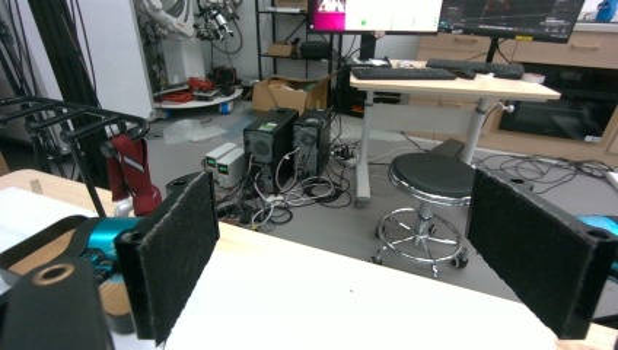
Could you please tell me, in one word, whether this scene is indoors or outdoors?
Indoors
Estimate how far point (538, 178) lies from the stool at (429, 178) in the physical scene.
1.38 m.
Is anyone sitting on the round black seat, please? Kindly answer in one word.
No
What's the camera depth reading for the stool at (429, 178)?
1.04 m.
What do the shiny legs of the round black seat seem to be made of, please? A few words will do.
Shiny chrome metal
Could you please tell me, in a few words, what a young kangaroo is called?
A joey
